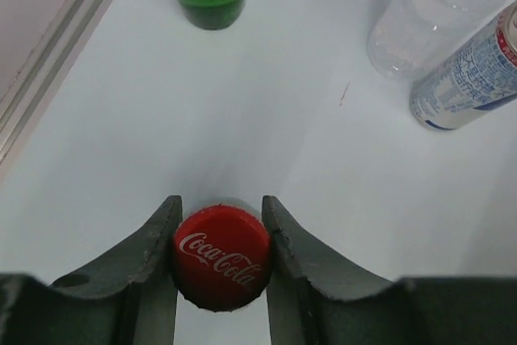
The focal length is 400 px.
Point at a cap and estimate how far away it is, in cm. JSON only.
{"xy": [221, 244], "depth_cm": 9.9}
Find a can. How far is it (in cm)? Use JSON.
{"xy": [502, 64], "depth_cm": 24.1}
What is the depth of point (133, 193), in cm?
35.3
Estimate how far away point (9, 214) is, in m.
0.354
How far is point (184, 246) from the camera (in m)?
0.098
